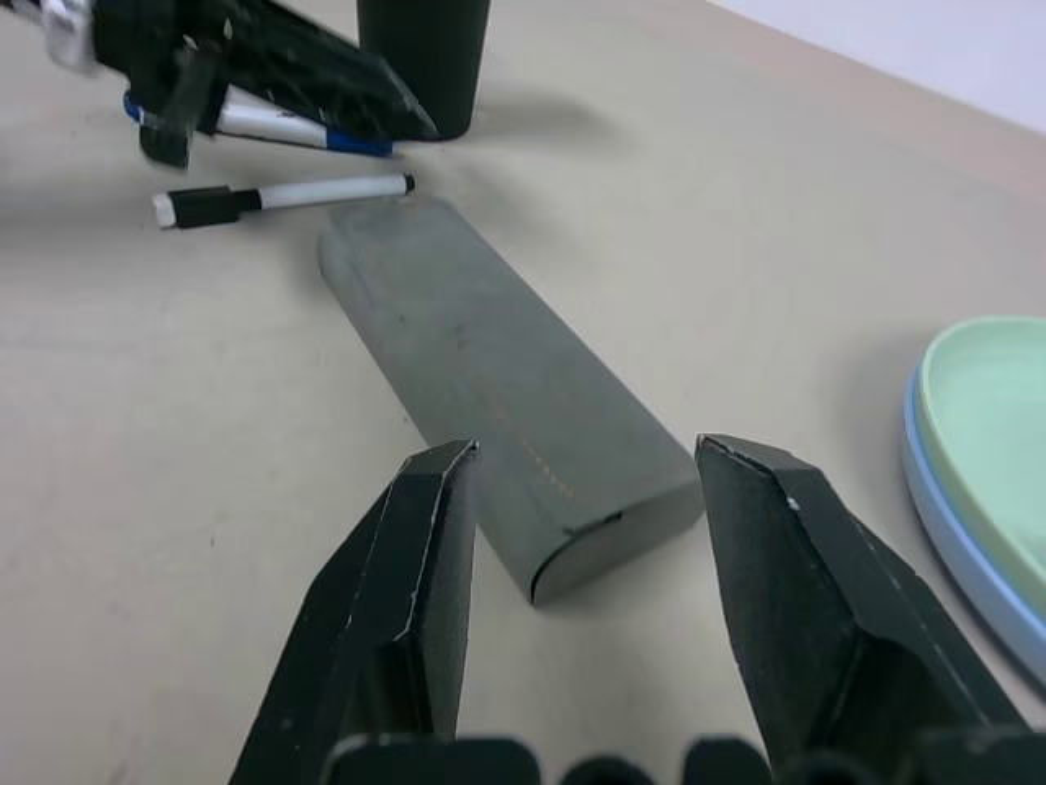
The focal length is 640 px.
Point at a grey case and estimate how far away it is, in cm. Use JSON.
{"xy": [491, 401], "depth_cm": 17.7}
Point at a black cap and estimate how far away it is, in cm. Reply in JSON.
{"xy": [206, 206], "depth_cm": 25.2}
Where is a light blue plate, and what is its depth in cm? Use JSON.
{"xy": [940, 522], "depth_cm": 17.2}
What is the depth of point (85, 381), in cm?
19.0
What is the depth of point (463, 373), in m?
0.185
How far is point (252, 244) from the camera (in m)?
0.252
